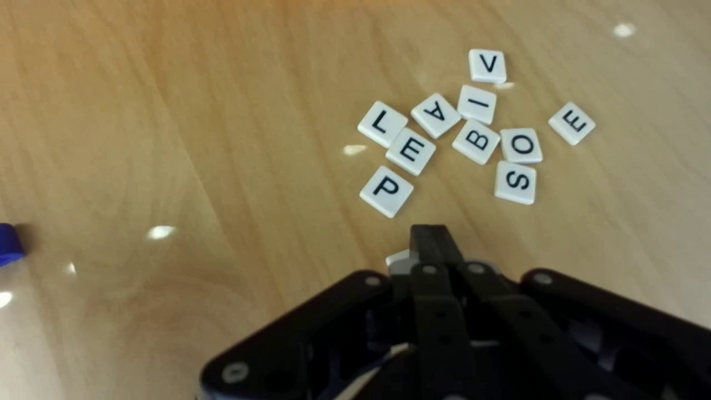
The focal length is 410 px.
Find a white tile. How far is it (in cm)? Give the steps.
Location: (571, 123)
Opposite edges: (559, 110), (584, 136)
Size in the image = √((584 − 559)² + (136 − 110)²) = 36 px
Actual size ≈ 1.8 cm
Depth = focal length × actual size / size in the image = 410 × 1.8 / 36 = 20.5 cm
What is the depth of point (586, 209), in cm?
20.1
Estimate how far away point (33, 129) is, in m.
0.18
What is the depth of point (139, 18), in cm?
20.7
